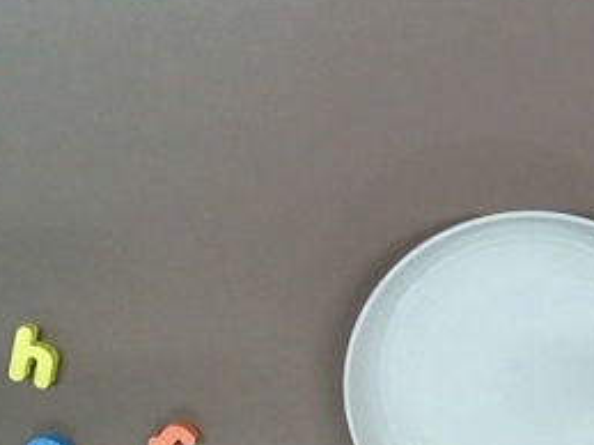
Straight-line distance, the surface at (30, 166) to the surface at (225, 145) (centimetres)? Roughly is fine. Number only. 11
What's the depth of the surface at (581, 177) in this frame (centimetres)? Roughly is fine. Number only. 45
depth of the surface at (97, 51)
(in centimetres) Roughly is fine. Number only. 49
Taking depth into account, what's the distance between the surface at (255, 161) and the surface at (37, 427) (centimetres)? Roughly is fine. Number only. 21
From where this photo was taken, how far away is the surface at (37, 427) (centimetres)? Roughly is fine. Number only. 55
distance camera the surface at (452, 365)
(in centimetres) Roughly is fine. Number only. 48
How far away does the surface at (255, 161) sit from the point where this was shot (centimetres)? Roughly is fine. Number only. 49
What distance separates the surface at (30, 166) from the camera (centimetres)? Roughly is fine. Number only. 51
